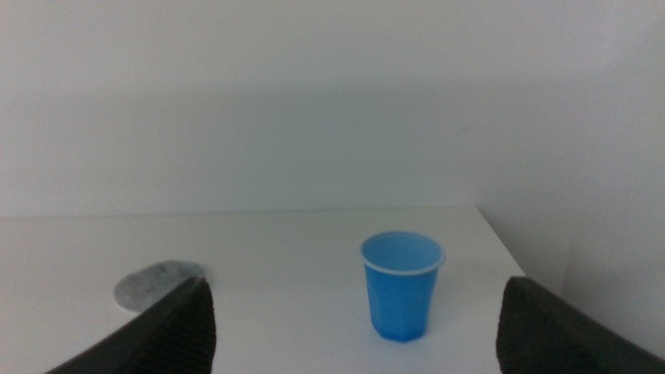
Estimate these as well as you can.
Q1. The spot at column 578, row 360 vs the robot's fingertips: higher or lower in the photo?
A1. lower

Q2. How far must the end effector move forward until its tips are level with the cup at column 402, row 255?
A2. 273 mm

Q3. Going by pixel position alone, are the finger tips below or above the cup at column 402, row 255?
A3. below

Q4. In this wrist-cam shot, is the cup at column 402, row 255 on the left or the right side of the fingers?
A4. right

